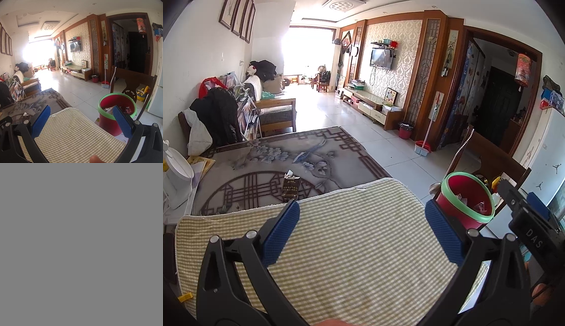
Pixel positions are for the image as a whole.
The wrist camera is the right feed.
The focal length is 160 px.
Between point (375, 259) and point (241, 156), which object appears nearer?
point (375, 259)

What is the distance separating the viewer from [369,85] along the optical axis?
11.236ft

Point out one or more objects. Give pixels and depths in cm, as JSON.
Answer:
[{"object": "dark cigarette pack", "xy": [291, 188], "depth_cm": 37.5}, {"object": "green checked mat", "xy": [359, 251], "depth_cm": 29.4}, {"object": "grey patterned table cover", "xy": [314, 161], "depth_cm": 53.0}]

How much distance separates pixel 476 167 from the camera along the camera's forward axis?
225.0cm

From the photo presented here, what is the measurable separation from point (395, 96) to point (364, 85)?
1.140m

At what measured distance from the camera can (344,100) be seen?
382.4 centimetres

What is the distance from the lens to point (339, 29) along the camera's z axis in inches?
154.72

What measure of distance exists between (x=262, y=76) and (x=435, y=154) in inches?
137.72

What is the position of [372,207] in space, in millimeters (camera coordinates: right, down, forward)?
(25, 135, 404)

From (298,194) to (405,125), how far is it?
2.332 meters

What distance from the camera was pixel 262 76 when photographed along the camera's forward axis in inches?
88.74

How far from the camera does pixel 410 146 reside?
2382 mm

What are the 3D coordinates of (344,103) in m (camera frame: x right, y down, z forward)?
(-0.479, -1.372, 3.761)

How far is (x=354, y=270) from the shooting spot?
0.832ft

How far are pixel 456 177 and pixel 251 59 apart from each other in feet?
12.625

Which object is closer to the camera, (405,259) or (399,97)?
(405,259)

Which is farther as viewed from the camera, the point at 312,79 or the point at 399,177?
the point at 312,79

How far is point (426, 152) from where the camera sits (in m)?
2.182
